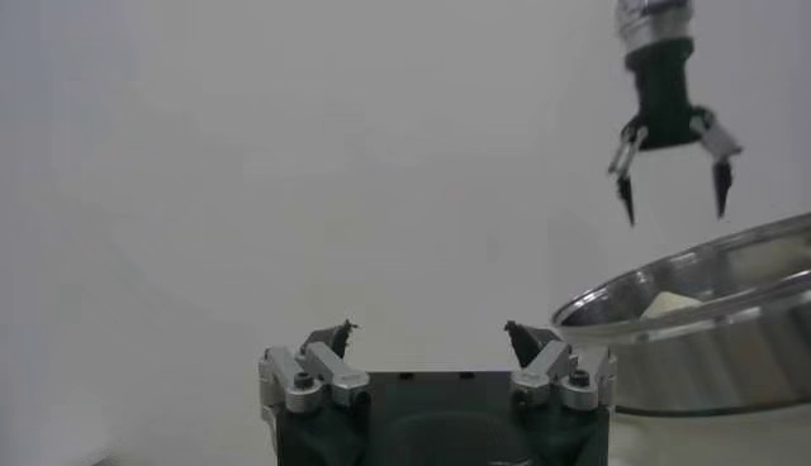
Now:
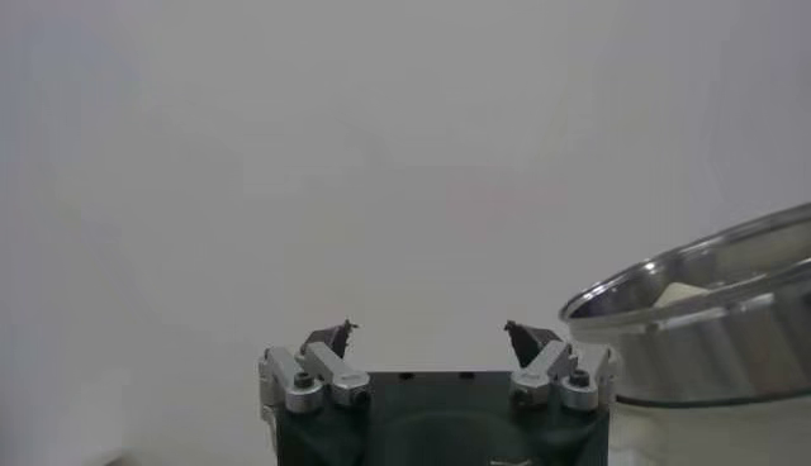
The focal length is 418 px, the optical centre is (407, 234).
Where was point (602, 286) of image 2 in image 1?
[593, 294]
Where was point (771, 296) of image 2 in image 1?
[759, 310]
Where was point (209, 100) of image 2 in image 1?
[205, 100]
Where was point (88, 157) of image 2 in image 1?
[80, 155]
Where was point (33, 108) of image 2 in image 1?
[25, 103]
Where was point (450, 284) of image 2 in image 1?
[443, 289]
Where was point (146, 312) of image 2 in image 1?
[136, 312]
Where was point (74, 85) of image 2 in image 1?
[67, 81]
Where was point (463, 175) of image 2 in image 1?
[458, 180]
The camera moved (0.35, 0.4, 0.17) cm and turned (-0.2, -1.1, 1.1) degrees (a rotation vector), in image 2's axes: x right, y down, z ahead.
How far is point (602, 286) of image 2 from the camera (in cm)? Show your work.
Match in image 1: (593, 294)
Lens distortion: small
With the camera's turn undone = (593, 294) rotated by (0.2, 1.1, -1.1) degrees = (604, 289)
Disparity in y = 289 − 286 = 3 px, too small to triangulate
Depth by eye ≈ 48.5 cm
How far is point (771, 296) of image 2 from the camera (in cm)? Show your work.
Match in image 1: (759, 310)
Lens distortion: small
With the camera's turn undone = (759, 310) rotated by (0.2, 1.1, -1.1) degrees = (774, 303)
Disparity in y = 303 − 296 = 7 px, too small to triangulate
Depth by eye ≈ 24.6 cm
